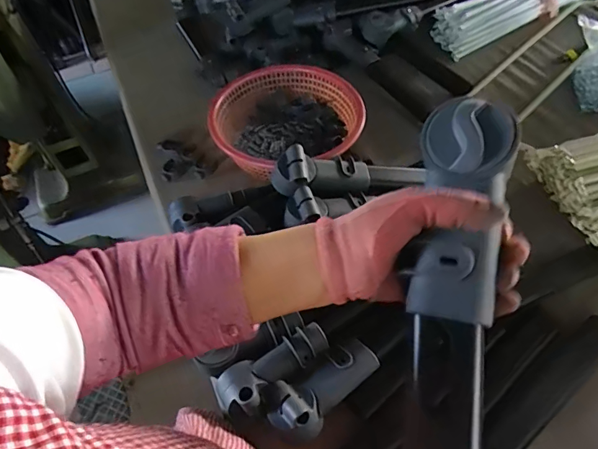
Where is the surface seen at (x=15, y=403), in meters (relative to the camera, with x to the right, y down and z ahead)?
(-0.119, 0.075, 0.180)

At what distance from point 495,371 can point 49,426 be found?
574mm

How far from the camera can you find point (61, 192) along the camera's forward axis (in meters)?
1.769

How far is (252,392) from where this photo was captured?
550 millimetres

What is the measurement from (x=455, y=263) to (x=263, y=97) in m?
0.776

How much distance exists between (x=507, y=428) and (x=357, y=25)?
89.9cm

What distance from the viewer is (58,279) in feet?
0.946

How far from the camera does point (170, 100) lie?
1.556 m

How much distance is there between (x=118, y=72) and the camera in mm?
1422

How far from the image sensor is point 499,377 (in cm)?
59.2

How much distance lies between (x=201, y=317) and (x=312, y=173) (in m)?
0.429

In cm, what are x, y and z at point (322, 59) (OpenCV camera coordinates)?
(5.9, -42.1, 108.6)

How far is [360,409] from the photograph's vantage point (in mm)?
576

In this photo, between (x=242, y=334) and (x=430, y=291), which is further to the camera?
(x=242, y=334)

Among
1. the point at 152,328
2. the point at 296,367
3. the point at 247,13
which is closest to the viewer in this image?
the point at 152,328

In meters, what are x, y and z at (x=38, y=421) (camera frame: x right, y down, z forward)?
(-0.112, 0.085, 0.184)

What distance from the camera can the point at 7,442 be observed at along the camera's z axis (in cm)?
16.9

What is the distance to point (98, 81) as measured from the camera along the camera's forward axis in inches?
97.12

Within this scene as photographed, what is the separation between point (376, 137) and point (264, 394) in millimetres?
741

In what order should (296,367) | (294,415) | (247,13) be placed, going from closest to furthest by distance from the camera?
(294,415)
(296,367)
(247,13)

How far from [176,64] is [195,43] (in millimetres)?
140

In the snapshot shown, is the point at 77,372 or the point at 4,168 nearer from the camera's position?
the point at 77,372

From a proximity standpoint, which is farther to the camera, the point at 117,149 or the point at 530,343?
the point at 117,149
